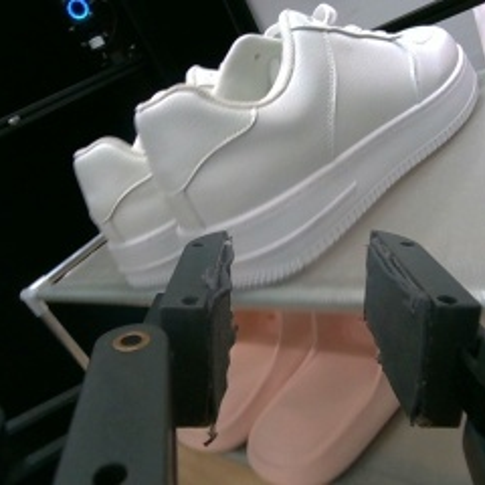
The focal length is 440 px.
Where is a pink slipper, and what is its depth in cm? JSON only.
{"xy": [320, 421], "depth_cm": 32.6}
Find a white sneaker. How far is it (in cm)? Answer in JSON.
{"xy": [281, 148], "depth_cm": 20.7}
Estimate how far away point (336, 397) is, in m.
0.339
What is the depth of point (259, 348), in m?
0.441
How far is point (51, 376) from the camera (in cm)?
117.5
